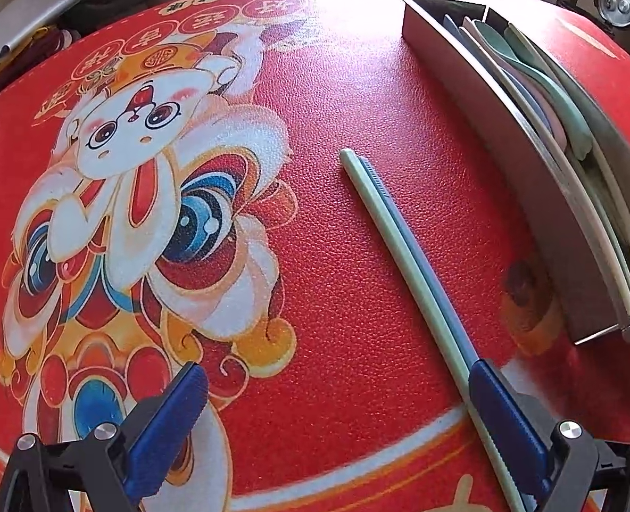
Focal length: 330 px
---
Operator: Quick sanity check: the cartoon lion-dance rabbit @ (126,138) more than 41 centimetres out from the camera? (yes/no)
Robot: no
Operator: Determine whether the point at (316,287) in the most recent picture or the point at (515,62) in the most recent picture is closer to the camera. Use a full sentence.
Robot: Of the point at (316,287) in the most recent picture and the point at (515,62) in the most recent picture, nearest the camera position is the point at (316,287) in the most recent picture.
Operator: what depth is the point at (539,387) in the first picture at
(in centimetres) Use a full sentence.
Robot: The distance from the camera to the point at (539,387) in the first picture comes out to 10.8 centimetres.
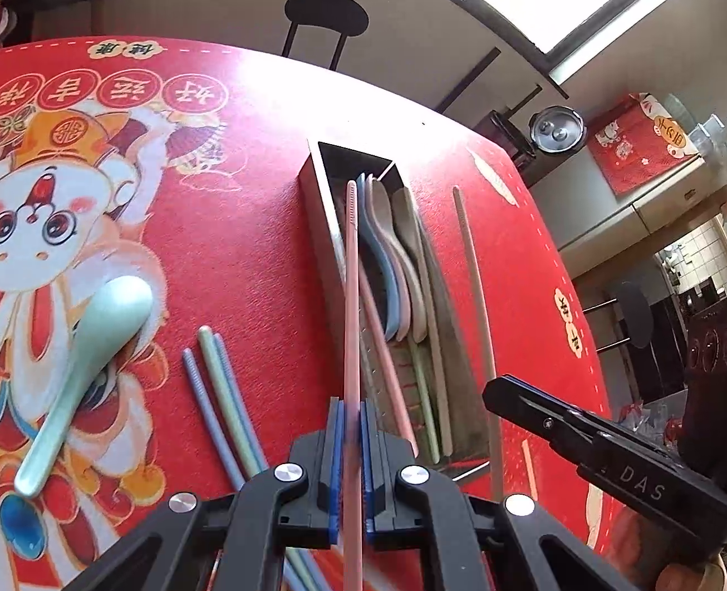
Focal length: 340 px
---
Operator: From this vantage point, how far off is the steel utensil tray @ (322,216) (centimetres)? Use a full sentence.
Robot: The steel utensil tray @ (322,216) is at a depth of 24.9 centimetres.
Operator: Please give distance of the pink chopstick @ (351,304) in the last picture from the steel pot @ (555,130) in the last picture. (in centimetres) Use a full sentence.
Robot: The actual distance between the pink chopstick @ (351,304) in the last picture and the steel pot @ (555,130) in the last picture is close to 159.4 centimetres.
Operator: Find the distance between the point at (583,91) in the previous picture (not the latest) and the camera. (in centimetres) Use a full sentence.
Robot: From where the picture was taken, the point at (583,91) in the previous picture (not the latest) is about 14.1 centimetres away.
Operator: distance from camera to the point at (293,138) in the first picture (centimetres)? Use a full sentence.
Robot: Seen from the camera, the point at (293,138) in the first picture lies at a depth of 17.5 centimetres.
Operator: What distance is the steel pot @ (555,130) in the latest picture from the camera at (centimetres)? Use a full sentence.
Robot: The distance between the lens and the steel pot @ (555,130) in the latest picture is 124.4 centimetres.
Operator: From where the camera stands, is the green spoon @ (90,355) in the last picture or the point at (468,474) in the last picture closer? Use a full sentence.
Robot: Measured from the camera, the closer of the green spoon @ (90,355) in the last picture and the point at (468,474) in the last picture is the green spoon @ (90,355) in the last picture.
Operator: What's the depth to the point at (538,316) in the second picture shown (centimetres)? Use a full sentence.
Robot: The distance from the camera to the point at (538,316) in the second picture shown comes out to 41.5 centimetres.
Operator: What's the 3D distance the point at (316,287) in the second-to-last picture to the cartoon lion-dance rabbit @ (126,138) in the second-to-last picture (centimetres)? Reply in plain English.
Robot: Straight-line distance, the point at (316,287) in the second-to-last picture to the cartoon lion-dance rabbit @ (126,138) in the second-to-last picture: 17.3 centimetres.
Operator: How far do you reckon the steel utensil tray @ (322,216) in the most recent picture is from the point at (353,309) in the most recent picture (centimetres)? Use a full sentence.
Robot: The steel utensil tray @ (322,216) in the most recent picture and the point at (353,309) in the most recent picture are 12.3 centimetres apart.
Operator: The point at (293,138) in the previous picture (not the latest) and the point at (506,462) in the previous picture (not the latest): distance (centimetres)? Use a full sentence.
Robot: The distance separating the point at (293,138) in the previous picture (not the latest) and the point at (506,462) in the previous picture (not the latest) is roughly 17.8 centimetres.
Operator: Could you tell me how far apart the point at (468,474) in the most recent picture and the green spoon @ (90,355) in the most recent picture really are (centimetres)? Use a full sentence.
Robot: The distance of the point at (468,474) in the most recent picture from the green spoon @ (90,355) in the most recent picture is about 24.1 centimetres.
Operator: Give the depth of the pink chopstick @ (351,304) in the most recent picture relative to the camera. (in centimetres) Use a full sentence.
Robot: The pink chopstick @ (351,304) in the most recent picture sits 14.9 centimetres from the camera.
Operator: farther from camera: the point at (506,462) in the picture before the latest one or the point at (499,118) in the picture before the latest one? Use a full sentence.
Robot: Of the two, the point at (506,462) in the picture before the latest one and the point at (499,118) in the picture before the latest one, the farther is the point at (499,118) in the picture before the latest one.
